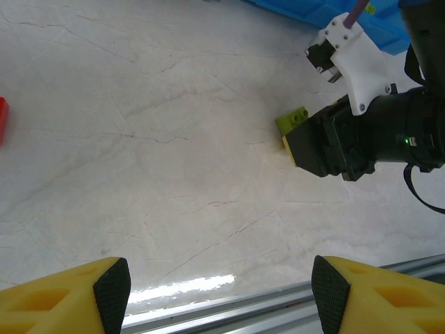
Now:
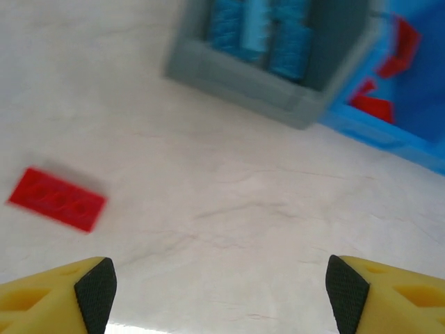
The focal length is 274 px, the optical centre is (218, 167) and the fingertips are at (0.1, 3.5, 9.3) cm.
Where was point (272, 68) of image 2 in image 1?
out of view
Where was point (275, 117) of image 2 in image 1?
out of view
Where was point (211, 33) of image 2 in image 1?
out of view
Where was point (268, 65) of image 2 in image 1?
out of view
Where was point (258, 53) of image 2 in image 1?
out of view
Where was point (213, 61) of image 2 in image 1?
out of view
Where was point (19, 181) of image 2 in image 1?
out of view
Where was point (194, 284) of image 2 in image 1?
[144, 185]
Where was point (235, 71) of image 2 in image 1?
out of view
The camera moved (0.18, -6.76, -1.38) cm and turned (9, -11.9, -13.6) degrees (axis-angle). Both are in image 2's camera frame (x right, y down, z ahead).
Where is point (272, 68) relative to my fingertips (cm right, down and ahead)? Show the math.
Match in image 1: out of view, so can't triangulate
Depth ~ 29.3 cm
Right of the camera = (x - centre x) * depth / focal length = (272 - 218) * 29.3 / 274 = 5.8 cm
Down from the camera = (y - centre y) * depth / focal length = (68 - 167) * 29.3 / 274 = -10.6 cm
Offset = (right, down, depth) - fingertips = (5.8, -10.6, 29.3) - (0.1, 3.5, 9.3) = (5.7, -14.1, 20.0) cm
Would closing now pinch that exact spot? no
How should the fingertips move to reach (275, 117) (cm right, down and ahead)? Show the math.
Match in image 1: out of view, so can't triangulate
Depth ~ 26.9 cm
Right of the camera = (x - centre x) * depth / focal length = (275 - 218) * 26.9 / 274 = 5.6 cm
Down from the camera = (y - centre y) * depth / focal length = (117 - 167) * 26.9 / 274 = -4.9 cm
Offset = (right, down, depth) - fingertips = (5.6, -4.9, 26.9) - (0.1, 3.5, 9.3) = (5.5, -8.4, 17.6) cm
Would closing now pinch that exact spot? no
